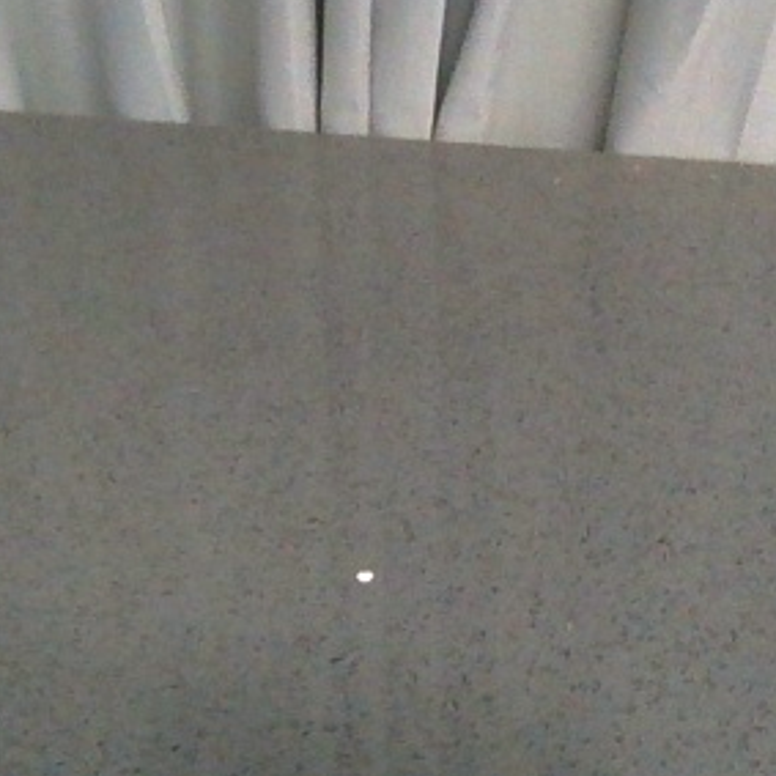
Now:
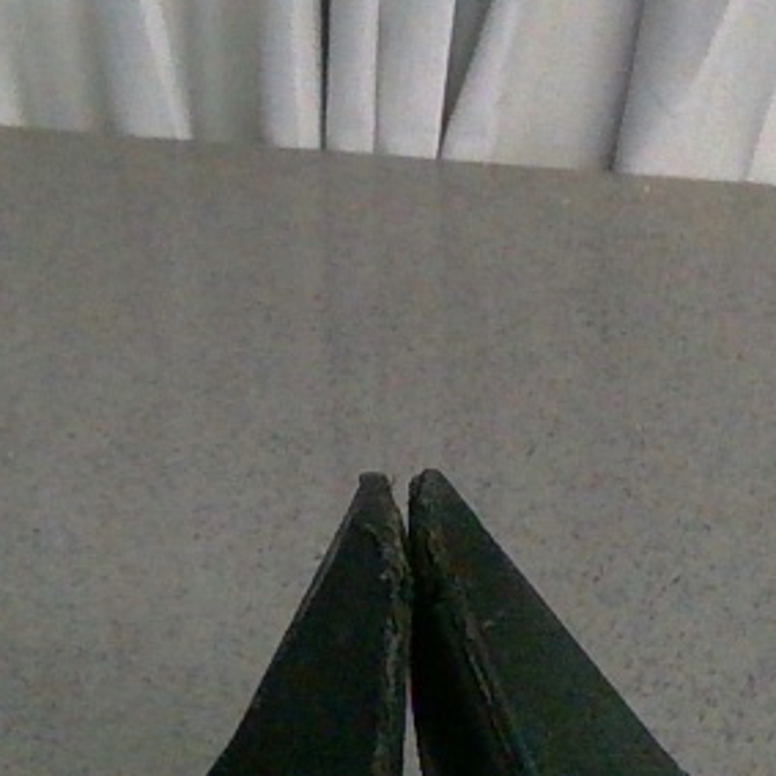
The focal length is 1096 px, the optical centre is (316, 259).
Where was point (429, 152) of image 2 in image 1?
[422, 134]
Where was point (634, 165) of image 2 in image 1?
[624, 146]
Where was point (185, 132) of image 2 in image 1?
[182, 116]
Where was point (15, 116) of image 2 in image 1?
[14, 101]
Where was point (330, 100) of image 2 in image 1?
[325, 84]
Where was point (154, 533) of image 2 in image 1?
[153, 498]
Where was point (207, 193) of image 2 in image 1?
[203, 175]
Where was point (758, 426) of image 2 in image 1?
[743, 395]
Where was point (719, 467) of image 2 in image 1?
[705, 434]
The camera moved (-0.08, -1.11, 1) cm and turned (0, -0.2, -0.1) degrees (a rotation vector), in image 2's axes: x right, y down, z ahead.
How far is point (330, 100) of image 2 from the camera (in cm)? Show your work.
Same point in image 1: (325, 84)
Lens distortion: small
Corrected for the turn = (325, 84) rotated by (0, 0.2, 0.1) degrees = (329, 84)
Shift in y = 84 − 100 = -16 px
Pixels from centre = 84 − 259 = -175 px
Depth = (focal length × move down − pixels from centre × move ahead) ÷ shift = (1096 × (-1.11) − (-175) × 1) ÷ (-16) = (-1216.56 − (-175)) ÷ (-16) = -1041.56 ÷ (-16) = 65.1 cm
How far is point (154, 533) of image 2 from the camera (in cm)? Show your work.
Same point in image 1: (153, 498)
Lens distortion: small
Corrected for the turn = (153, 498) rotated by (0, 0.2, 0.1) degrees = (156, 498)
Shift in y = 498 − 533 = -35 px
Pixels from centre = 498 − 259 = 239 px
Depth = (focal length × move down − pixels from centre × move ahead) ÷ shift = (1096 × (-1.11) − 239 × 1) ÷ (-35) = (-1216.56 − 239) ÷ (-35) = -1455.56 ÷ (-35) = 41.6 cm
